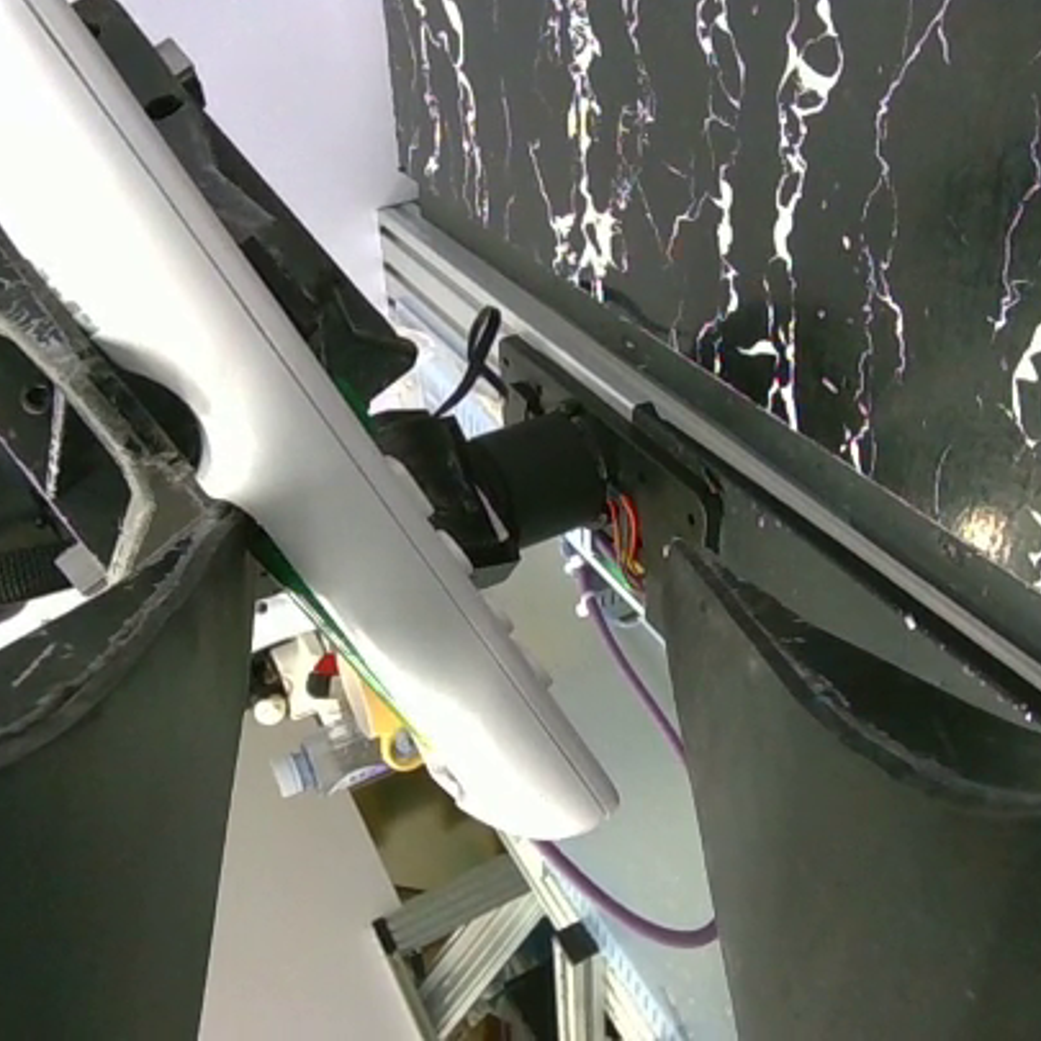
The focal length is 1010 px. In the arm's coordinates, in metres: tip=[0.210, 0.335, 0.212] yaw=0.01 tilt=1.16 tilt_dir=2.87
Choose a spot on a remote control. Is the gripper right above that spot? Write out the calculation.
Remote control: at (250, 397)
Where the gripper would land: right of the picture
Gap right in the picture ≈ -0.004 m
Gap up in the picture ≈ 0.036 m
Picture right, in the arm's axes = (cos(yaw), sin(yaw)) = (cos(0.01), sin(0.01)) = (1.000, 0.010)
Picture up, in the arm's axes = (-sin(yaw), cos(yaw)) = (-0.010, 1.000)
Move = gap right · picture right + gap up · picture up = -0.004 · (1.000, 0.010) + 0.036 · (-0.010, 1.000) = (-0.004, 0.036) m
Target = tip + move = (0.210, 0.335) + (-0.004, 0.036) = (0.206, 0.371) m
Distance to move = √((-0.004)² + 0.036²) = 0.036 m
Lined up (within 0.02 m)? 0.036 ≥ 0.02, so no
